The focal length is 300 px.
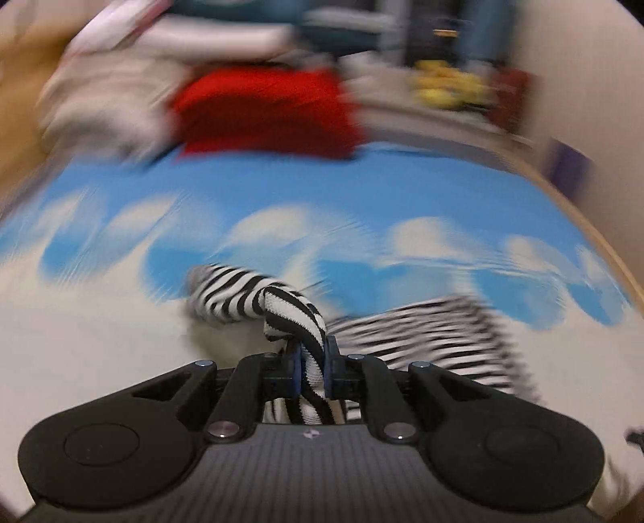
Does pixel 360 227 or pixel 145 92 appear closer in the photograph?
pixel 360 227

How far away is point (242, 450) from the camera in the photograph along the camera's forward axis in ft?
0.173

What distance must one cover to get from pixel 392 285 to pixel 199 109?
693 millimetres

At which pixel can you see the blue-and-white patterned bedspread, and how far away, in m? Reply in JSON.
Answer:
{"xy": [403, 189], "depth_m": 0.754}

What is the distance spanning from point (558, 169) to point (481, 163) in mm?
457

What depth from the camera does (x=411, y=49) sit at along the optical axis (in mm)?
1609

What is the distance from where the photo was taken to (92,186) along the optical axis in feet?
2.199

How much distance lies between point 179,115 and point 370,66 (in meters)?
0.936

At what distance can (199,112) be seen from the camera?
71.7 cm

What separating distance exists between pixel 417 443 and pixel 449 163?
1.122 m

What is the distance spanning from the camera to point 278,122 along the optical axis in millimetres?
762

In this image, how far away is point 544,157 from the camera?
106.8 cm

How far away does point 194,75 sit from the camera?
745 millimetres

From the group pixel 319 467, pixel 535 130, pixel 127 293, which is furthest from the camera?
pixel 535 130

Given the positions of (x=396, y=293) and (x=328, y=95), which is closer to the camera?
(x=396, y=293)

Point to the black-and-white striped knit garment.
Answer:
(282,298)

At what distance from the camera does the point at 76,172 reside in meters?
0.718

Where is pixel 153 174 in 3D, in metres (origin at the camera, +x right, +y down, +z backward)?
(-0.458, -0.271, -0.739)

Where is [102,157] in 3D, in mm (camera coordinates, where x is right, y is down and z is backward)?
(-706, -374, -766)
